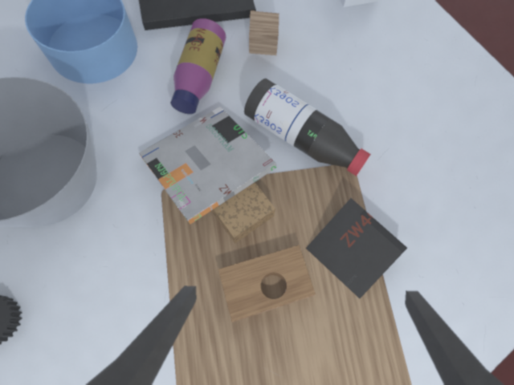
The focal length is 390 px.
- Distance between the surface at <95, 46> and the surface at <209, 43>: 15.0 centimeters
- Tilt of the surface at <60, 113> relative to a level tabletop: 76°
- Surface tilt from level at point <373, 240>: 26°
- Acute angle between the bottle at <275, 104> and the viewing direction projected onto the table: 57°
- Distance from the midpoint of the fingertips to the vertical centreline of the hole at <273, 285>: 3.3 centimeters
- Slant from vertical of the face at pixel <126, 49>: 0°
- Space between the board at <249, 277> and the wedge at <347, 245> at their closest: 0.9 centimeters
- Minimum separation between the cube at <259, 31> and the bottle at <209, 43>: 2.9 centimeters
